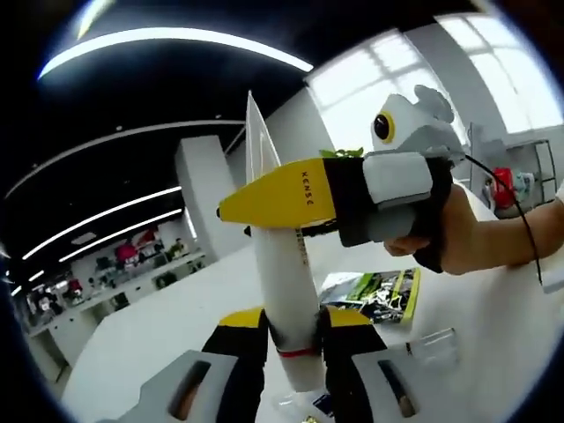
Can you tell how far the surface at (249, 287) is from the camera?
42.0 centimeters.
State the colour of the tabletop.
The tabletop is white.
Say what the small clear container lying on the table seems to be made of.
Transparent plastic or glass
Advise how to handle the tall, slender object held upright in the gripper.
Grip it gently and keep it upright
